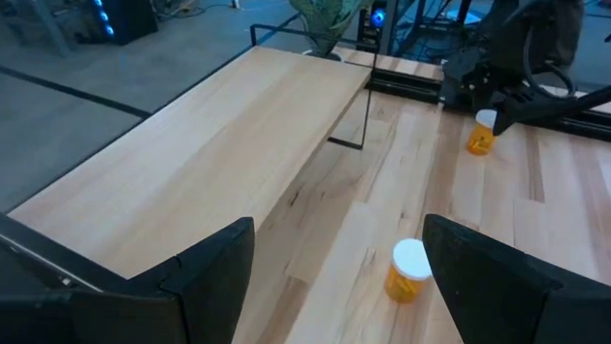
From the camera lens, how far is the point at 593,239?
1.343 feet

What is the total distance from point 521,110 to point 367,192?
0.27 metres

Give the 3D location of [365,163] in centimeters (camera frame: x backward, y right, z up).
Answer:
(-52.2, 9.9, 1.4)

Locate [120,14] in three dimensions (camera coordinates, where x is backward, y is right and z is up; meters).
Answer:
(-2.848, -1.670, 1.429)

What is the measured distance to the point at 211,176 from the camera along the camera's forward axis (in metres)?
0.29

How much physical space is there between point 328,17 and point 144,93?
2.15 metres

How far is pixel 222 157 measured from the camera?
0.31 metres

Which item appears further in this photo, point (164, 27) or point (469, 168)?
point (164, 27)

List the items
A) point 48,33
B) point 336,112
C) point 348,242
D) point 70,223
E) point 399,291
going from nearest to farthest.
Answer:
point 70,223
point 399,291
point 336,112
point 348,242
point 48,33

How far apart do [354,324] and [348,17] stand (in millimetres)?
510

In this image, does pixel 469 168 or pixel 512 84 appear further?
pixel 469 168

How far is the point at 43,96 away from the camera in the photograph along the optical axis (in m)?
2.30

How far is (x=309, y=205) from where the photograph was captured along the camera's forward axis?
45.7 cm

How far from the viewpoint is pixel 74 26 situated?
2909 millimetres

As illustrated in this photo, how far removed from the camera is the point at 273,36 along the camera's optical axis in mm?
3015

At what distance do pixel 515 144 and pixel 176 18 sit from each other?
3771 mm

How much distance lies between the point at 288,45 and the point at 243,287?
10.235 ft

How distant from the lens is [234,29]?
322.1 centimetres

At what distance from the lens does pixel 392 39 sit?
86.32 inches

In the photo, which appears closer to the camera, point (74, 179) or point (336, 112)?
point (74, 179)

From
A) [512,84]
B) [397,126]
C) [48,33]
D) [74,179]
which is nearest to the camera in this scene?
[74,179]

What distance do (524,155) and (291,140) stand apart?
44.7 cm

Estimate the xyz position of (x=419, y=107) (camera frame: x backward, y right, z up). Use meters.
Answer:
(-0.651, 0.237, 0.135)
